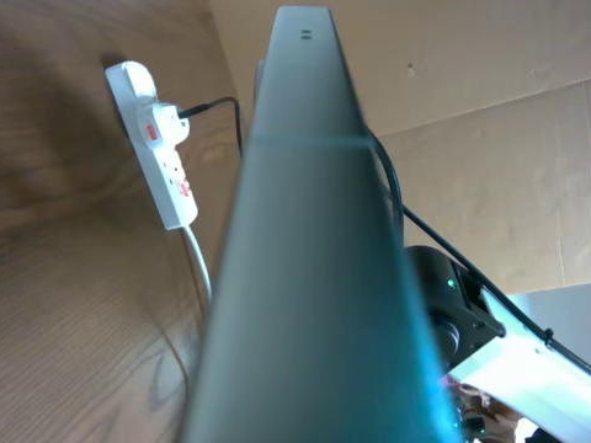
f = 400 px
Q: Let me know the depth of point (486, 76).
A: 764 mm.
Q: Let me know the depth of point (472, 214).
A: 835 mm.
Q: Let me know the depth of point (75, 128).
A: 397 mm.
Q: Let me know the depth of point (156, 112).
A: 452 mm.
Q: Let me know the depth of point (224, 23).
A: 847 mm.
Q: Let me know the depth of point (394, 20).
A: 775 mm.
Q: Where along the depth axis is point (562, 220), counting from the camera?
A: 796 mm.
